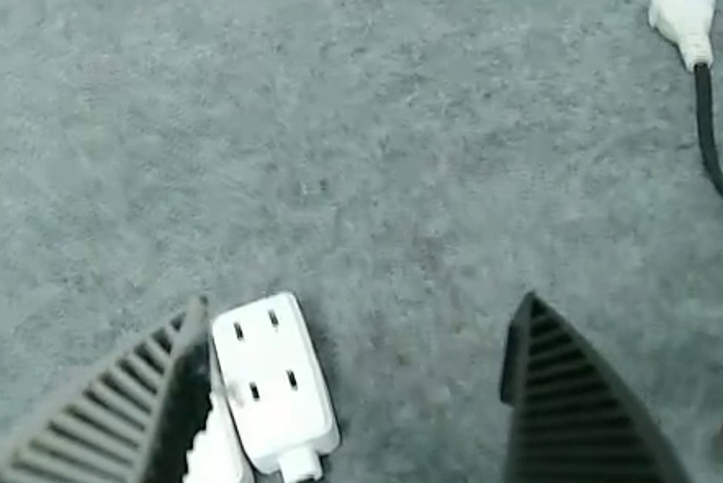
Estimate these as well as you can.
Judging from the image, the white outlet socket is about 56 mm long.
The width across the white outlet socket works out to 29 mm.
